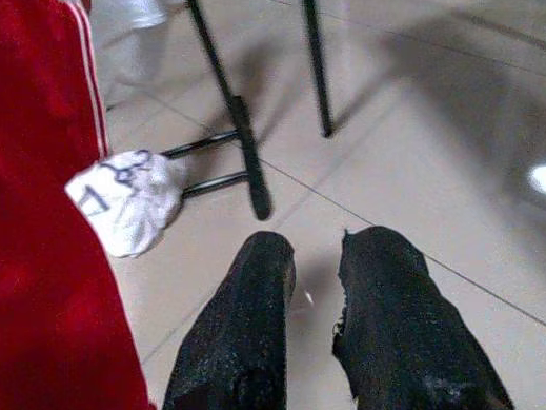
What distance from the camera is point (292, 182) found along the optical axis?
918 mm

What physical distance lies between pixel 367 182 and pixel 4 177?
0.71m

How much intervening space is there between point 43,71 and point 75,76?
2.2 cm

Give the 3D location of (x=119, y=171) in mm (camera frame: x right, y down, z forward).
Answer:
(-359, -79, 989)

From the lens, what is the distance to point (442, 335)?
6.0 centimetres

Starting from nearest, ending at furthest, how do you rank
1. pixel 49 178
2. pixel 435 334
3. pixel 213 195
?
pixel 435 334
pixel 49 178
pixel 213 195

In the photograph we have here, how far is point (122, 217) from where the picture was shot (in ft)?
2.98

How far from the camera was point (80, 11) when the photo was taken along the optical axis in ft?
0.95

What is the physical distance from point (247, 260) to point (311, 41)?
81.0 cm

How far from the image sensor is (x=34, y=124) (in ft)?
0.92

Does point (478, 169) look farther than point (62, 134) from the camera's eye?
Yes

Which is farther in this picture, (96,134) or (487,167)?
(487,167)

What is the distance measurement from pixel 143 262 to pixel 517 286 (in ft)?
2.31

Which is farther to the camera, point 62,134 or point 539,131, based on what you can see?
point 539,131

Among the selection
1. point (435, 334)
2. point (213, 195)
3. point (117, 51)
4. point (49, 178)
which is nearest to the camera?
point (435, 334)

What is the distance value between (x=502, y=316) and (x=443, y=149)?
36.6 centimetres

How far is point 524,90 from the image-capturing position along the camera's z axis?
916 millimetres

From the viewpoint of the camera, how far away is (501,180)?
823 millimetres

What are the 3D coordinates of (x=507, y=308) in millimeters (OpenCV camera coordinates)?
(386, 170, 679)

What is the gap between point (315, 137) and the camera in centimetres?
98.1

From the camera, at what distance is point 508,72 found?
0.95 meters

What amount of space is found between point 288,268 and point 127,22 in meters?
0.72

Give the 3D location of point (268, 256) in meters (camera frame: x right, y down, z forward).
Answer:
(-0.001, 0.010, 0.081)
